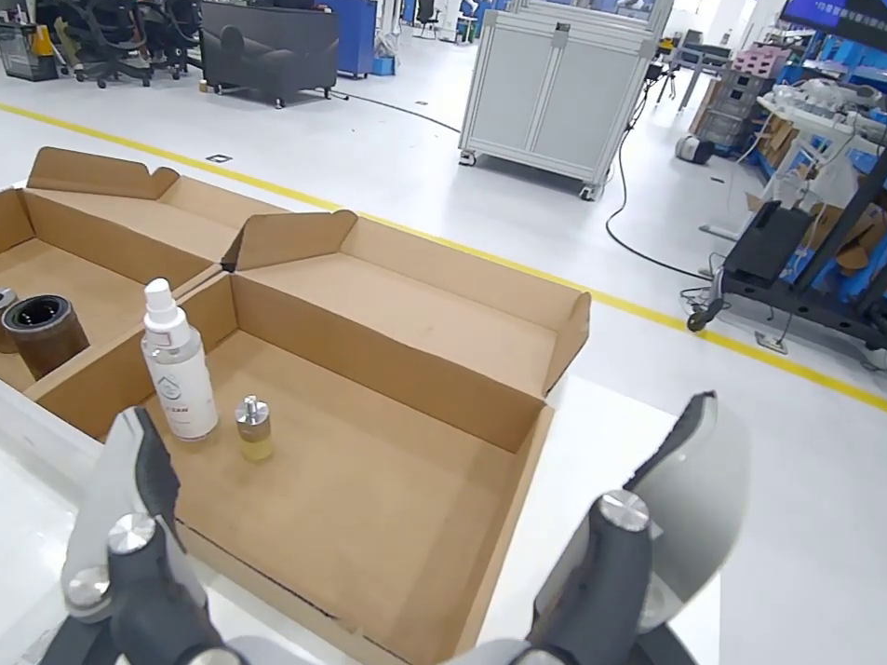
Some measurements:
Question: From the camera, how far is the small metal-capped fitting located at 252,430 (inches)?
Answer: Close to 13.2 in.

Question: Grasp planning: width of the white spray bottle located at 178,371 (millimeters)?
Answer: 39 mm wide.

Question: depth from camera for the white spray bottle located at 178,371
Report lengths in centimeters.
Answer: Looks like 31.3 cm.

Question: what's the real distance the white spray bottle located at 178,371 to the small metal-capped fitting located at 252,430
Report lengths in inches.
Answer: It comes to 2.7 in.

